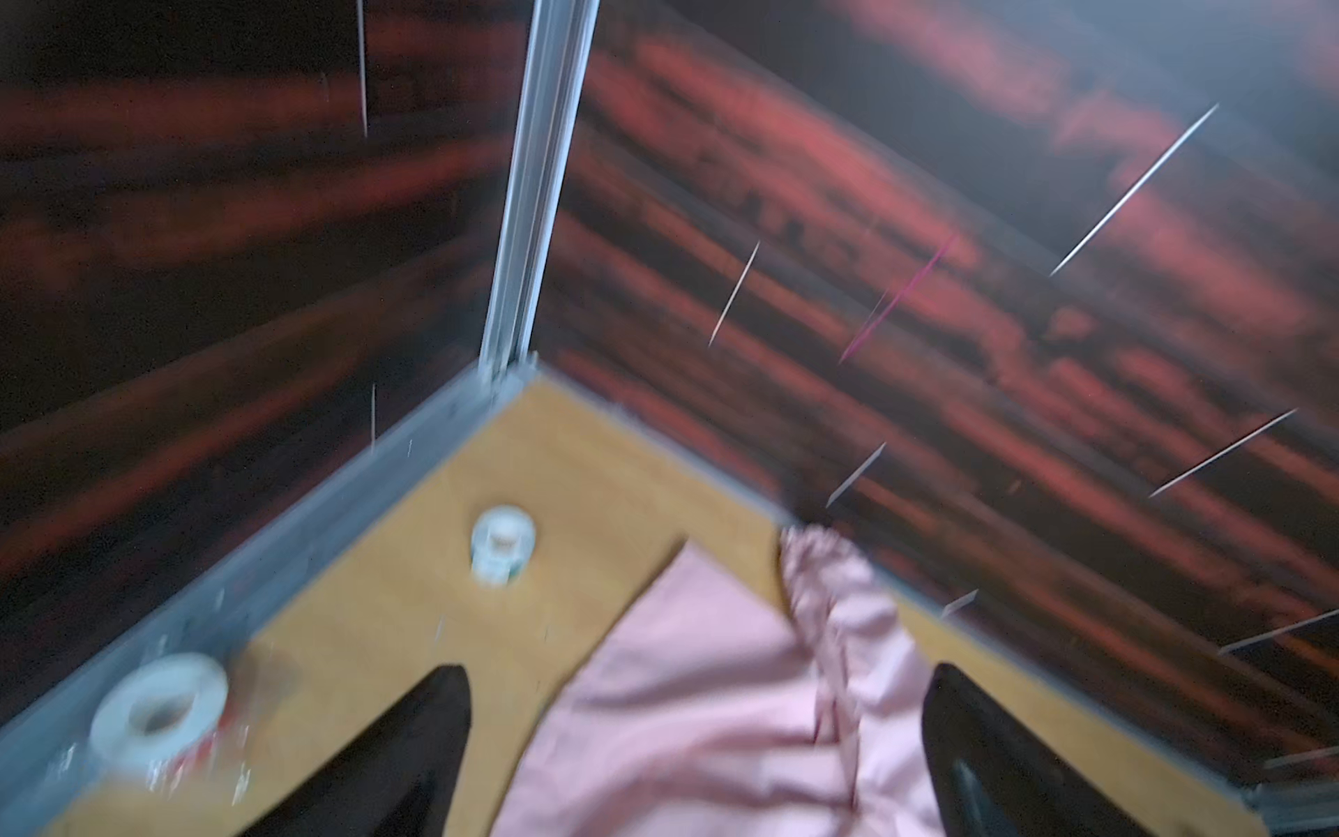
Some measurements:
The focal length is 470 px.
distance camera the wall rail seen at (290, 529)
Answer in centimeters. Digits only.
41.9
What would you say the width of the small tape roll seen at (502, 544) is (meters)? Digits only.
0.053
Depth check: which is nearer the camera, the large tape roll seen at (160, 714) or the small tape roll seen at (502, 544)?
large tape roll
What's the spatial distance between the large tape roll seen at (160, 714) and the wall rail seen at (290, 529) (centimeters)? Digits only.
17.2
